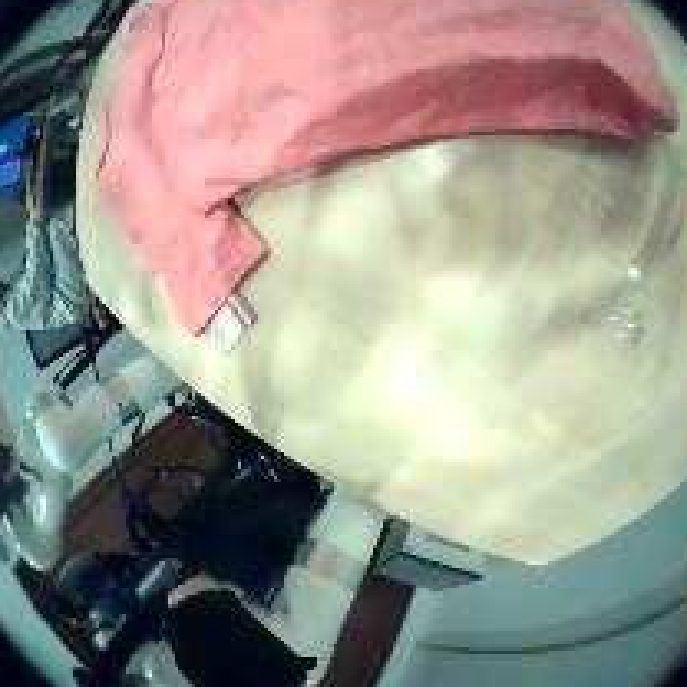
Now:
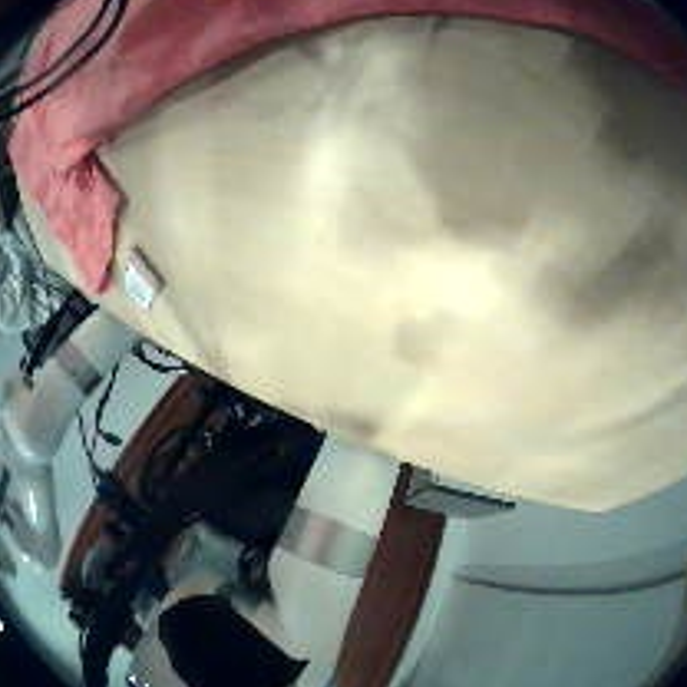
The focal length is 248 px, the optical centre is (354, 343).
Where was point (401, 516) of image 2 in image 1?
[374, 584]
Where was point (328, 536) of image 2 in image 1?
[331, 559]
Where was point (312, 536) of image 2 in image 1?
[318, 558]
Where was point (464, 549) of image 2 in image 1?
[428, 619]
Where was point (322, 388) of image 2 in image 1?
[345, 456]
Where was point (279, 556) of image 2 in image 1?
[288, 570]
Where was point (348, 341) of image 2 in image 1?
[372, 435]
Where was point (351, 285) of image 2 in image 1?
[381, 412]
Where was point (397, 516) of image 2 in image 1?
[372, 584]
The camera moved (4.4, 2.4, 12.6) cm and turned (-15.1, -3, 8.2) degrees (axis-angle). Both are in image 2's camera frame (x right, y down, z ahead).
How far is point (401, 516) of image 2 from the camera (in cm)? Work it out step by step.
Match in image 1: (374, 584)
Lens distortion: too large to triangulate
Depth: about 126.3 cm
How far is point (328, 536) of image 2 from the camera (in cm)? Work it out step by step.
Match in image 1: (331, 559)
Lens distortion: too large to triangulate
Depth: about 18.9 cm
